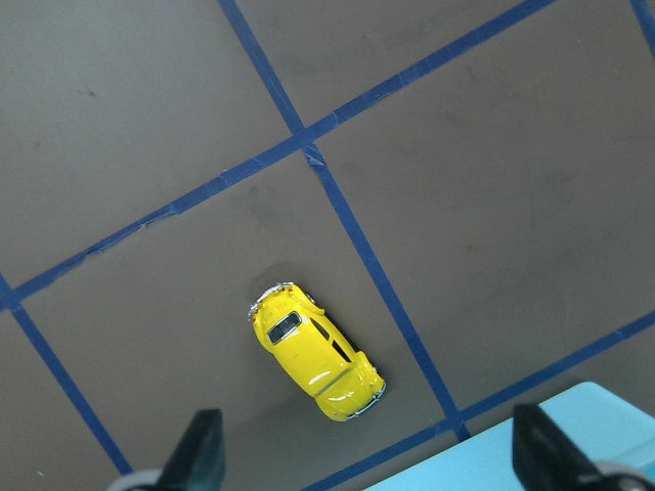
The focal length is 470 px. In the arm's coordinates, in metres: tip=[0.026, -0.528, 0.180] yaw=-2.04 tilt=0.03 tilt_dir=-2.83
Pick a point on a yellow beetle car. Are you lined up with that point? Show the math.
Yellow beetle car: at (294, 329)
Spot straight below the gripper: (341, 296)
Error right in the image: about -0.033 m
Error up in the image: about -0.014 m
Image right, in the arm's axes = (cos(yaw), sin(yaw)) = (cos(-2.04), sin(-2.04)) = (-0.452, -0.892)
Image up, in the arm's axes = (-sin(yaw), cos(yaw)) = (0.892, -0.452)
Move = error right * image right + error up * image up = -0.033 * (-0.452, -0.892) + (-0.014) * (0.892, -0.452) = (0.002, 0.036) m
Target = tip + move = (0.026, -0.528) + (0.002, 0.036) = (0.028, -0.492) m
Distance to move = sqrt(0.002^2 + 0.036^2) = 0.036 m
Lined up (within 0.02 m)? 0.036 >= 0.02, so no
